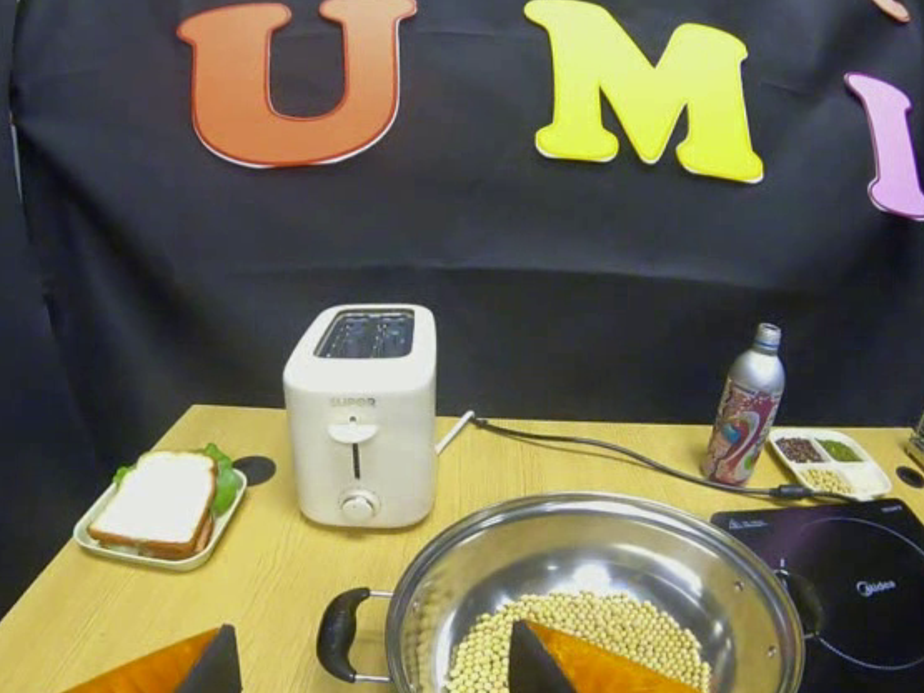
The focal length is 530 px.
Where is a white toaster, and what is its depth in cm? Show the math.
Position in the image: (358, 412)
Edge pixels: (288, 417), (435, 417)
Span in pixels = 435 - 288 = 147 px
Actual span ≈ 11.1 cm
Distance from the camera = focal length · actual span / span in pixels = 530 · 11.1 / 147 = 40.0 cm
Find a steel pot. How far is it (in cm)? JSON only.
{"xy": [588, 560], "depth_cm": 36.1}
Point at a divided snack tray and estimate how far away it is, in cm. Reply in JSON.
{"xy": [828, 462], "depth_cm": 45.7}
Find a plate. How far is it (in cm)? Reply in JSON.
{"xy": [162, 563], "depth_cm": 38.7}
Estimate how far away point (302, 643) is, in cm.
33.8
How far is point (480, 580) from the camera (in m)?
0.347
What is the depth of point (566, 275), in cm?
65.0
